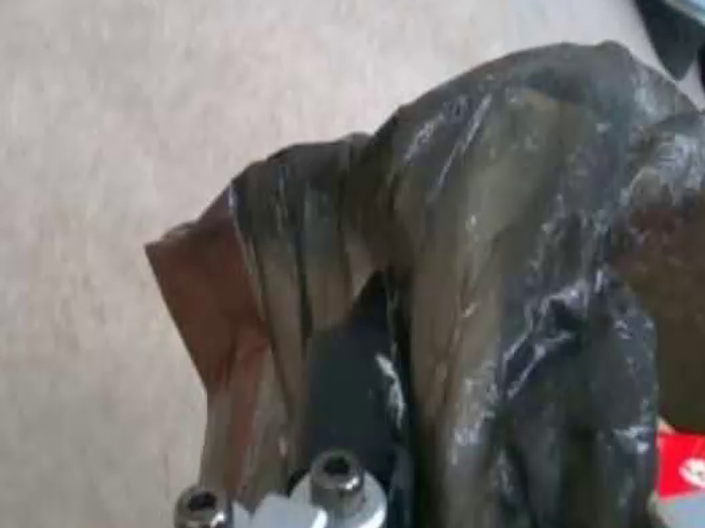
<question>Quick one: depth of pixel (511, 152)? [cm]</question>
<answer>12.9 cm</answer>
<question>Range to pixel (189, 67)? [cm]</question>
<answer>52.5 cm</answer>
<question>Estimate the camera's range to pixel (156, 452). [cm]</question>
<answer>37.5 cm</answer>
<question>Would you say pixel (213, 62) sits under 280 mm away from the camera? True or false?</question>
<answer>false</answer>
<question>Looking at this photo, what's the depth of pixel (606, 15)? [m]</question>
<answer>1.195 m</answer>
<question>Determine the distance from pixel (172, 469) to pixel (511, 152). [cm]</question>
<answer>30.0 cm</answer>
